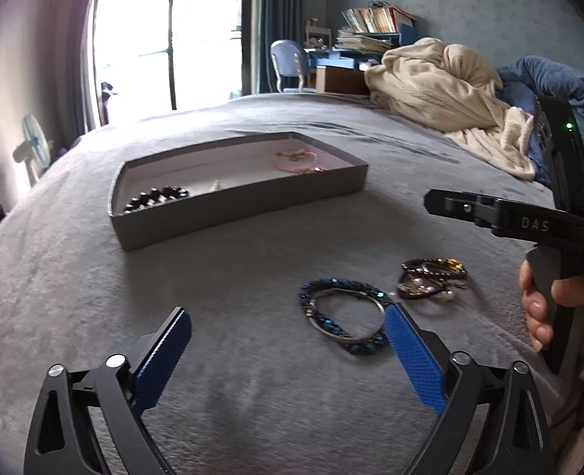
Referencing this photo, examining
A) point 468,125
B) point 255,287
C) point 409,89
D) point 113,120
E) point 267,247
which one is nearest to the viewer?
point 255,287

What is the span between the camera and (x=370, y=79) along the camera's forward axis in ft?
3.617

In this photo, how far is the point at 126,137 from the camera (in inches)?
22.87

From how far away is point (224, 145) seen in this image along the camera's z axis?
37.0 centimetres

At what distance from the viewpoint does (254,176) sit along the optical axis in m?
0.325

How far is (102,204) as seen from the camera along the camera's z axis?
0.259 m

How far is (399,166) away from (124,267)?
42.9 centimetres

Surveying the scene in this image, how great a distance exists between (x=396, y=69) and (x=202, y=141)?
105.7cm

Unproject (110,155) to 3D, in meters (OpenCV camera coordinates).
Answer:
(-0.426, -0.195, 0.442)

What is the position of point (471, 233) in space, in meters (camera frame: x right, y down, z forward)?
(0.215, -0.006, 0.238)

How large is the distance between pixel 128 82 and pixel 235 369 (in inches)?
124.88

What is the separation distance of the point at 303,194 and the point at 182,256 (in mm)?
139

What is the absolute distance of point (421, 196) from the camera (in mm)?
305

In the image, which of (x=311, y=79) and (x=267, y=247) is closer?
(x=267, y=247)

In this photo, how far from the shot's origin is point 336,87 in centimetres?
116.1

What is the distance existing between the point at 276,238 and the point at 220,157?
0.760 feet

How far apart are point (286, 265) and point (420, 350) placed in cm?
12.4

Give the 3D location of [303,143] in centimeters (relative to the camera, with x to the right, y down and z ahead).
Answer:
(2.0, -16.1, 40.2)

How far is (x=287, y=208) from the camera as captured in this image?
0.843 ft

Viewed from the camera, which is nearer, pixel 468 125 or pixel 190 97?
pixel 468 125

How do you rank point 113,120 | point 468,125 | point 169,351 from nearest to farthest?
point 169,351 < point 468,125 < point 113,120

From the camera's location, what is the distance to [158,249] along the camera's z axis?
190 millimetres

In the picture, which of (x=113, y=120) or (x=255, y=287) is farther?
(x=113, y=120)
